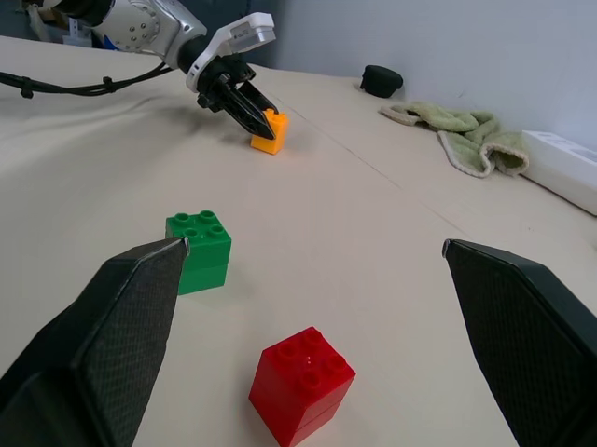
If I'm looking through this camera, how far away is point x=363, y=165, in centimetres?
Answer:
46.4cm
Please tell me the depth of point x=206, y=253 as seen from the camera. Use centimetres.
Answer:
21.0cm
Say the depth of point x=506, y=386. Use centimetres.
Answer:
7.3cm
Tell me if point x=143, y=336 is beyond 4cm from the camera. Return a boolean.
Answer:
true
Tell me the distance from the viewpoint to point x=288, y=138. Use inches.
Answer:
18.9in
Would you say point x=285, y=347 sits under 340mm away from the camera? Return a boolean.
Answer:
true
